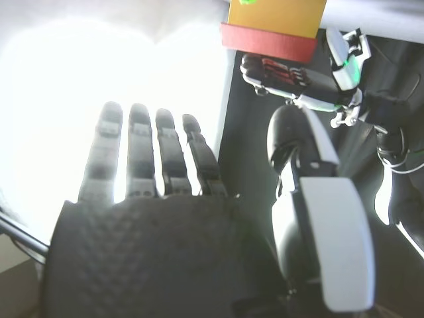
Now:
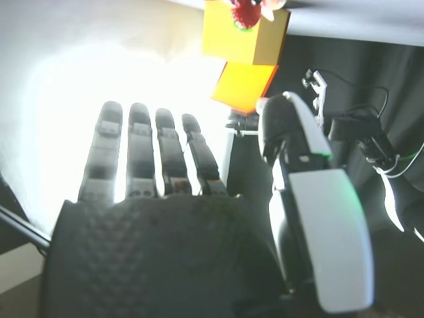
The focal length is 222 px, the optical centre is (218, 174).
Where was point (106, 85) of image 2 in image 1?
[89, 64]
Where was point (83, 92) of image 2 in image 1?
[63, 71]
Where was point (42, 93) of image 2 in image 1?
[16, 70]
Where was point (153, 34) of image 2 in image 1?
[142, 12]
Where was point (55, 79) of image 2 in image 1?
[31, 55]
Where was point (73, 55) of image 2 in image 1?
[51, 29]
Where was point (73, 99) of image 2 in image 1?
[51, 78]
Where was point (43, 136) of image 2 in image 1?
[17, 118]
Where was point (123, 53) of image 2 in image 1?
[108, 30]
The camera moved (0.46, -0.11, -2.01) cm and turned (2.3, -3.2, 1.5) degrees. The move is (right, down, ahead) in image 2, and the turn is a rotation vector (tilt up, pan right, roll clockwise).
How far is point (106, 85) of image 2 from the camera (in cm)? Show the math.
Match in image 1: (89, 64)
Lens distortion: small
With the camera's turn undone = (89, 64) rotated by (-2.3, 3.2, -1.5) degrees = (105, 81)
Parallax in y = 81 - 85 = -4 px, too small to triangulate
Estimated depth ≈ 48.6 cm
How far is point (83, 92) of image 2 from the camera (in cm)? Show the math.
Match in image 1: (63, 71)
Lens distortion: too large to triangulate
Estimated depth ≈ 45.6 cm
